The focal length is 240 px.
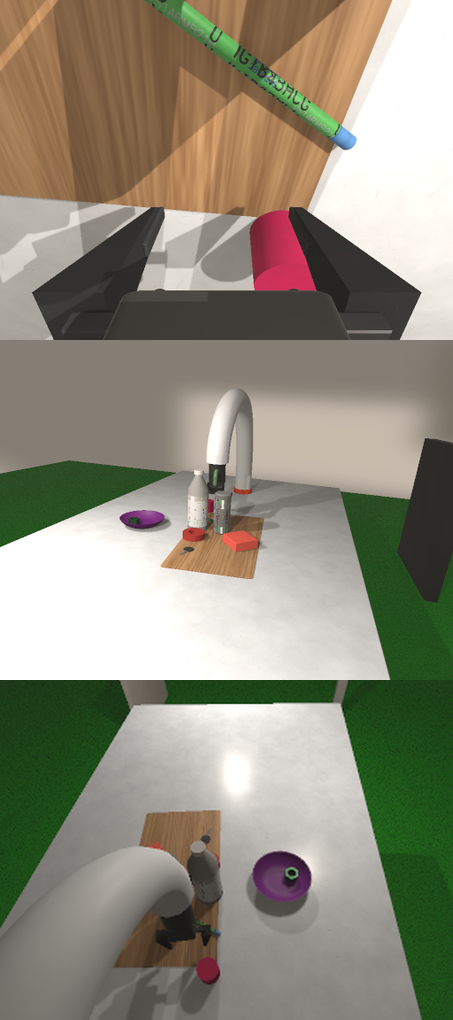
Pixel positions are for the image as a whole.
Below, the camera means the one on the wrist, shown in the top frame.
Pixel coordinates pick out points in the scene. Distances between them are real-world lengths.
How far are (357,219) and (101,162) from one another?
181 millimetres

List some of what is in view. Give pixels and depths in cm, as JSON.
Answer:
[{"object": "cylinder", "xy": [278, 255], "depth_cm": 14.0}, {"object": "pen", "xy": [252, 69], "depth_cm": 10.7}]

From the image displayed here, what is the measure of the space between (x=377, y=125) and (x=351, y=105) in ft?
0.07

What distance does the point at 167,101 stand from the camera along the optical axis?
12.6 cm

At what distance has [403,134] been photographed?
0.442 ft

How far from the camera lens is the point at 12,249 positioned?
7.90 inches

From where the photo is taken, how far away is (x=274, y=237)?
15.0 cm

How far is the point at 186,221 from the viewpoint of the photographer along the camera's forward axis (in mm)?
178

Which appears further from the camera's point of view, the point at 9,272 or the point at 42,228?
the point at 9,272

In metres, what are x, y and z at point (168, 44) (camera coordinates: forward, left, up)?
(0.111, 0.027, 0.059)

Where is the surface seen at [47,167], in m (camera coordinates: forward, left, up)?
(0.151, 0.115, 0.002)

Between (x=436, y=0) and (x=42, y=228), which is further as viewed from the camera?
(x=42, y=228)

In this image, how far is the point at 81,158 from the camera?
147 millimetres

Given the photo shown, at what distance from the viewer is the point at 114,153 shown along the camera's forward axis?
0.473 ft

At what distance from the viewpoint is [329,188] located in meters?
0.16

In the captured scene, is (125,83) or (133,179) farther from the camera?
(133,179)

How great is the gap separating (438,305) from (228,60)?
12.29 inches

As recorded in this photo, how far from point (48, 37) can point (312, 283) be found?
0.19m
